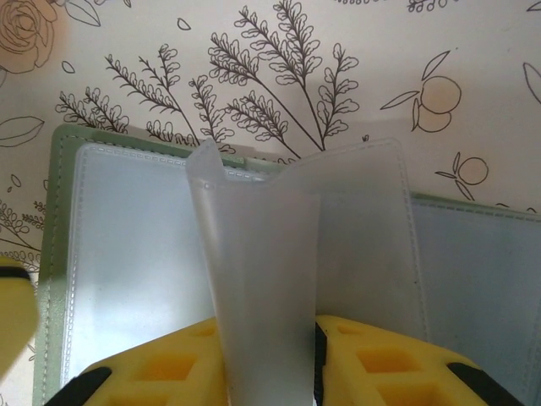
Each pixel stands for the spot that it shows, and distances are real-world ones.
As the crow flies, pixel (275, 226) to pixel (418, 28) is 5.9 cm.
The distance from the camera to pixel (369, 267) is 8.6 cm.
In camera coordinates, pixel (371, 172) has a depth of 8.5 cm.
